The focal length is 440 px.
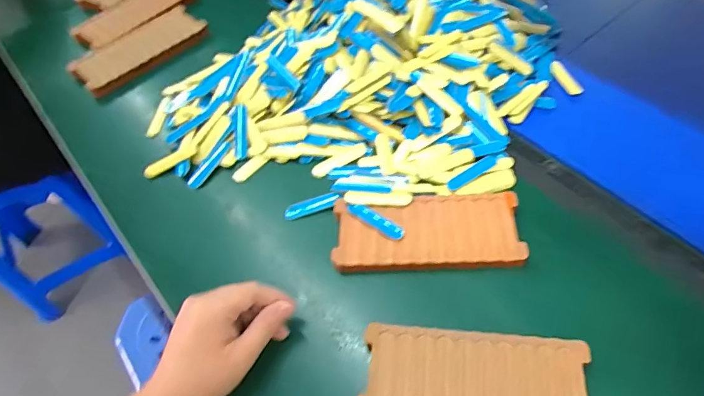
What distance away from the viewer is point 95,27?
64.9cm

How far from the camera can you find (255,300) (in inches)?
13.75

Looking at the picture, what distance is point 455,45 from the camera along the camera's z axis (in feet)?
1.684

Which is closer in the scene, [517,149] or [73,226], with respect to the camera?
[517,149]

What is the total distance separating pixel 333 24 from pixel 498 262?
339 mm

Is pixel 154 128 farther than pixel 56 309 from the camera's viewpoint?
No

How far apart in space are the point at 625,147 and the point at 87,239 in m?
1.363

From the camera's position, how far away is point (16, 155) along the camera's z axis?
901 mm

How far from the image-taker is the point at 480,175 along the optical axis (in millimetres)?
443

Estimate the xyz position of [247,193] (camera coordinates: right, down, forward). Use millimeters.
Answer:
(-112, -4, 485)

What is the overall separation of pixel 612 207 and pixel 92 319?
1.613 metres

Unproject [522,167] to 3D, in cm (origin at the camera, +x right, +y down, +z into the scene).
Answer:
(17.7, -3.1, 44.4)

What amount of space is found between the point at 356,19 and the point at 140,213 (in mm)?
326

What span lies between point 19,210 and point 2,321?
0.404 meters

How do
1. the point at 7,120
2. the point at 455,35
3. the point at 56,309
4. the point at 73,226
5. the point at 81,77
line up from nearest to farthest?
the point at 455,35, the point at 81,77, the point at 7,120, the point at 56,309, the point at 73,226

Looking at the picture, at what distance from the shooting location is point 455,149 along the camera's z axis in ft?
1.512

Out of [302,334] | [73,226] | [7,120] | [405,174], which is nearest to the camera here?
[302,334]

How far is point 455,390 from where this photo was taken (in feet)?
1.049

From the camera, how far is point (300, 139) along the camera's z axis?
1.613ft

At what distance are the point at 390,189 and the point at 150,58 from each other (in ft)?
1.256

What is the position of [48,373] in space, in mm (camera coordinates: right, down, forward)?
(-967, 564, 1437)

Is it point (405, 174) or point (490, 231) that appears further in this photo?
point (405, 174)

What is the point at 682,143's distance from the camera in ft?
1.471
